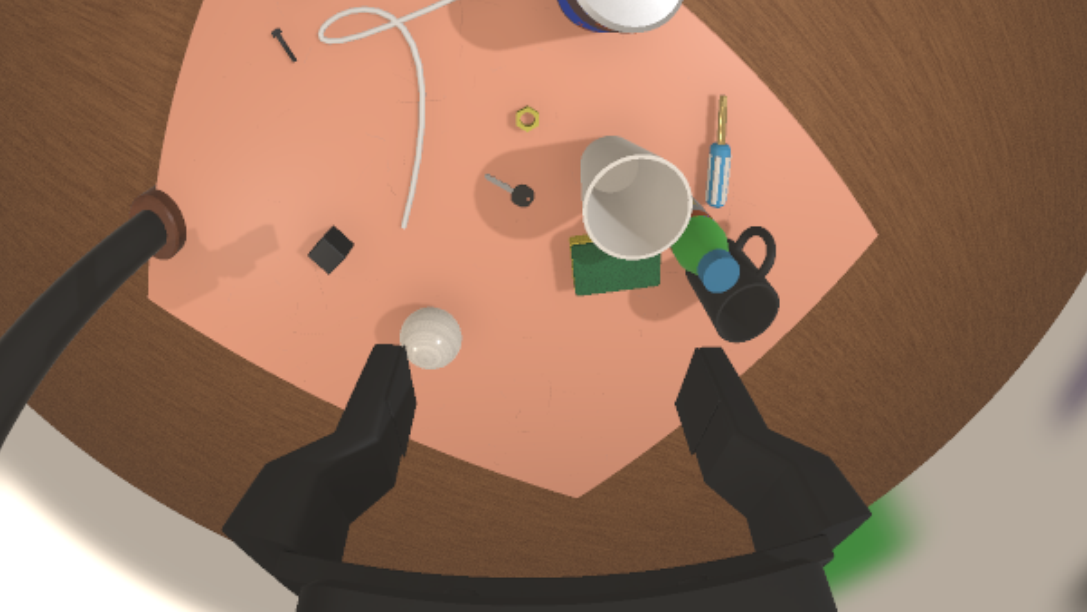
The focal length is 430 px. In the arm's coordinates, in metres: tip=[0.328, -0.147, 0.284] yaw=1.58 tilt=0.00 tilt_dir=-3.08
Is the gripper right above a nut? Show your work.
Nut: at (532, 125)
Going straight down, the gripper lands at: (527, 127)
Gap right in the picture ≈ 0.005 m
Gap up in the picture ≈ 0.001 m
Picture right, in the arm's axes = (cos(yaw), sin(yaw)) = (cos(1.58), sin(1.58)) = (-0.009, 1.000)
Picture up, in the arm's axes = (-sin(yaw), cos(yaw)) = (-1.000, -0.009)
Move = gap right · picture right + gap up · picture up = 0.005 · (-0.009, 1.000) + 0.001 · (-1.000, -0.009) = (-0.001, 0.005) m
Goal = tip + move = (0.328, -0.147) + (-0.001, 0.005) = (0.327, -0.142) m
Length of the move = √((-0.001)² + 0.005²) = 0.005 m
Lined up (within 0.02 m)? 0.005 < 0.02, so yes
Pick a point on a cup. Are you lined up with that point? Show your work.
Cup: at (632, 200)
Going straight down, the gripper lands at: (527, 127)
Gap right in the picture ≈ 0.095 m
Gap up in the picture ≈ -0.059 m
Picture right, in the arm's axes = (cos(yaw), sin(yaw)) = (cos(1.58), sin(1.58)) = (-0.009, 1.000)
Picture up, in the arm's axes = (-sin(yaw), cos(yaw)) = (-1.000, -0.009)
Move = gap right · picture right + gap up · picture up = 0.095 · (-0.009, 1.000) + (-0.059) · (-1.000, -0.009) = (0.058, 0.096) m
Goal = tip + move = (0.328, -0.147) + (0.058, 0.096) = (0.386, -0.051) m
Length of the move = √(0.058² + 0.096²) = 0.112 m
Lined up (within 0.02 m)? 0.112 ≥ 0.02, so no
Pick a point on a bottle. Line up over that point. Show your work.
Bottle: at (706, 252)
Going straight down, the gripper lands at: (527, 127)
Gap right in the picture ≈ 0.132 m
Gap up in the picture ≈ -0.060 m
Picture right, in the arm's axes = (cos(yaw), sin(yaw)) = (cos(1.58), sin(1.58)) = (-0.009, 1.000)
Picture up, in the arm's axes = (-sin(yaw), cos(yaw)) = (-1.000, -0.009)
Move = gap right · picture right + gap up · picture up = 0.132 · (-0.009, 1.000) + (-0.060) · (-1.000, -0.009) = (0.059, 0.133) m
Goal = tip + move = (0.328, -0.147) + (0.059, 0.133) = (0.387, -0.014) m
Length of the move = √(0.059² + 0.133²) = 0.145 m
Already lined up (within 0.02 m)? 0.145 ≥ 0.02, so no
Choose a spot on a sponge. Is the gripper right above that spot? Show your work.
Sponge: at (608, 268)
Going straight down, the gripper lands at: (527, 127)
Gap right in the picture ≈ 0.083 m
Gap up in the picture ≈ -0.133 m
Picture right, in the arm's axes = (cos(yaw), sin(yaw)) = (cos(1.58), sin(1.58)) = (-0.009, 1.000)
Picture up, in the arm's axes = (-sin(yaw), cos(yaw)) = (-1.000, -0.009)
Move = gap right · picture right + gap up · picture up = 0.083 · (-0.009, 1.000) + (-0.133) · (-1.000, -0.009) = (0.132, 0.084) m
Goal = tip + move = (0.328, -0.147) + (0.132, 0.084) = (0.460, -0.063) m
Length of the move = √(0.132² + 0.084²) = 0.156 m
Lined up (within 0.02 m)? 0.156 ≥ 0.02, so no
